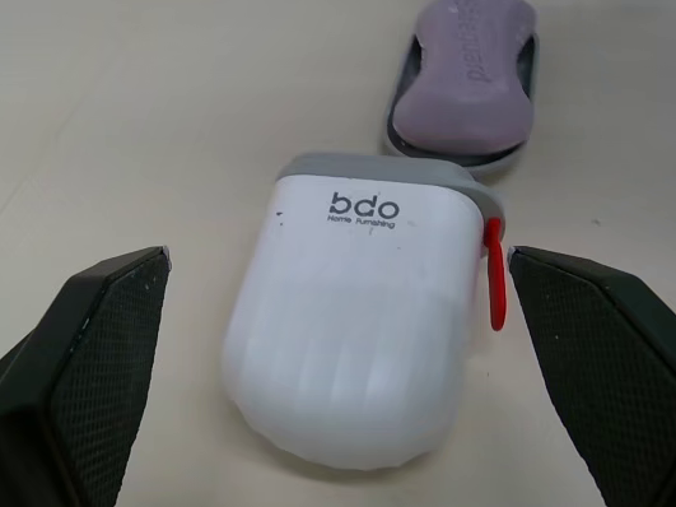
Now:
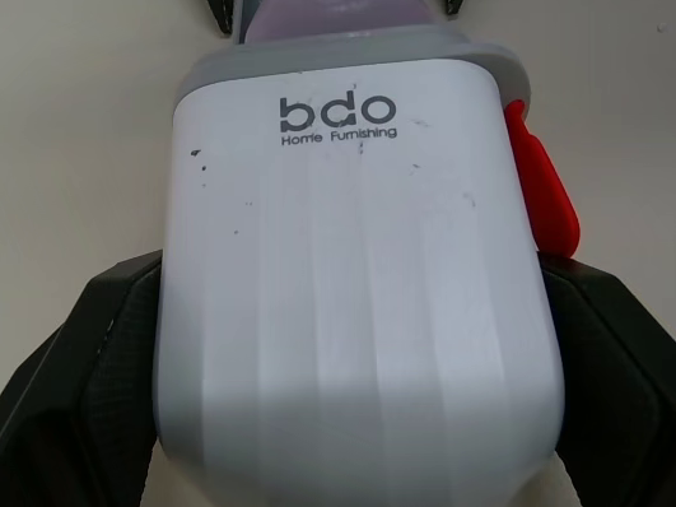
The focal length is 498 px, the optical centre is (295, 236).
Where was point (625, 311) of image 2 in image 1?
on the gripper
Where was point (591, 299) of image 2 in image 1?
on the gripper
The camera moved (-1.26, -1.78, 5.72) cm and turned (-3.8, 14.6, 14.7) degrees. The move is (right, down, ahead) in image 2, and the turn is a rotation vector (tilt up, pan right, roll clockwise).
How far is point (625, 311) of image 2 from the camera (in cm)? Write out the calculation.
Match in image 1: it moves with the camera, so can't triangulate
Depth ≈ 6.6 cm
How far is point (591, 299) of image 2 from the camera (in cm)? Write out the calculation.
Match in image 1: it moves with the camera, so can't triangulate
Depth ≈ 6.8 cm
